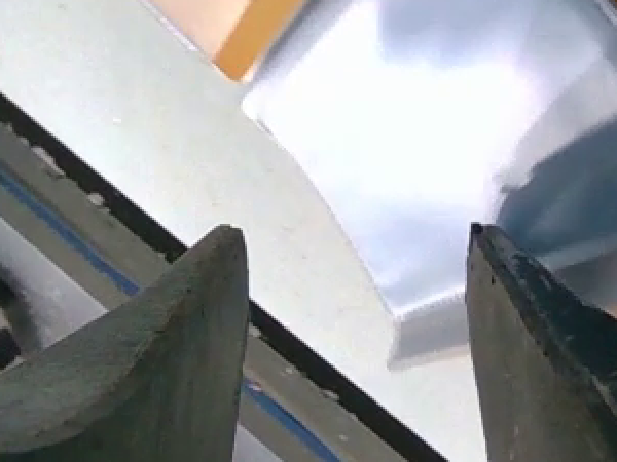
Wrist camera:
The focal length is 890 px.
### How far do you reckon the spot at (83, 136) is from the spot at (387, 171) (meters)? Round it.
0.17

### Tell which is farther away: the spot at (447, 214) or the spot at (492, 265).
spot at (447, 214)

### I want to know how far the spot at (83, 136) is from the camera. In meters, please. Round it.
0.30

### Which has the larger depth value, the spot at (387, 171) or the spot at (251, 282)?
spot at (251, 282)

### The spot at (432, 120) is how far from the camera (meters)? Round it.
0.14

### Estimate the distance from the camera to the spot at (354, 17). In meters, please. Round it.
0.14

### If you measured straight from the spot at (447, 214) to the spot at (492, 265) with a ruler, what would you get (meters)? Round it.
0.03

